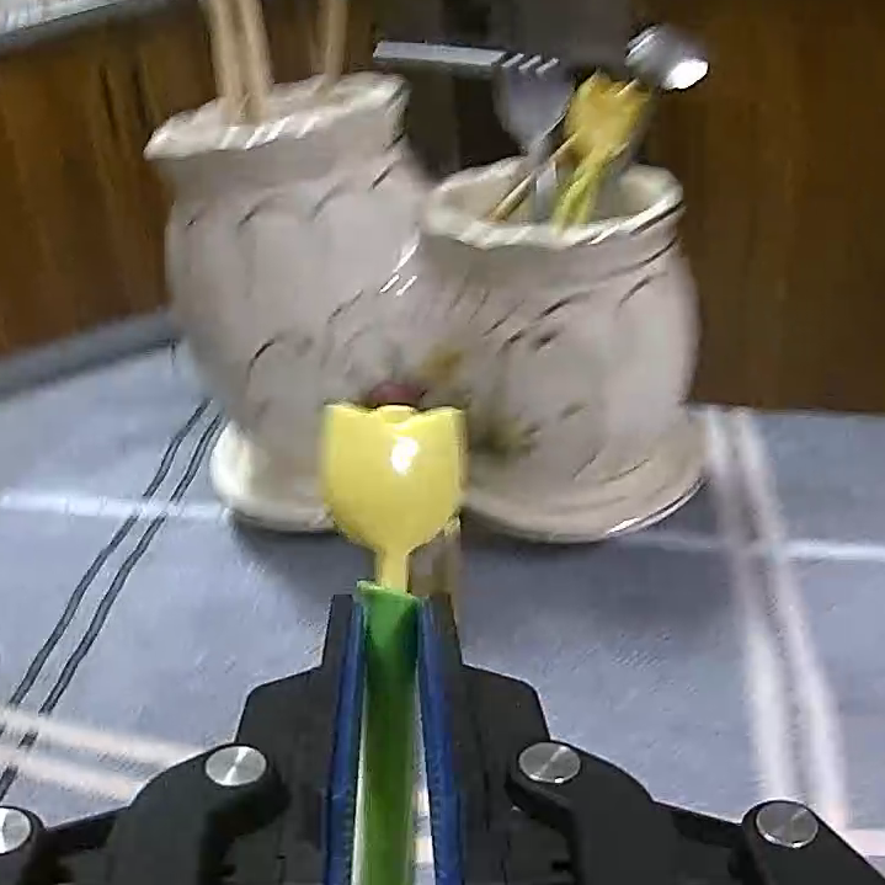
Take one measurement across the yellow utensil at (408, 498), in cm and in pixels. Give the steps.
Real span: about 2.7 cm
Opposite edges: (324, 496), (460, 500)
Span in the image = sqrt((460 - 324)^2 + (500 - 496)^2) = 136 px
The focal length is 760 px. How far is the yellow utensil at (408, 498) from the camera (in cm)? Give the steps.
Distance = focal length * real span / span in the image = 760 * 2.7 / 136 = 15.1 cm
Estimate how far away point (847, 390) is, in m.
0.460
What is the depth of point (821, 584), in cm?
22.6
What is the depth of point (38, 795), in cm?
19.7
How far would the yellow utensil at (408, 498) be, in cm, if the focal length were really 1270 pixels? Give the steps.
Distance = focal length * real span / span in the image = 1270 * 2.7 / 136 = 25.2 cm
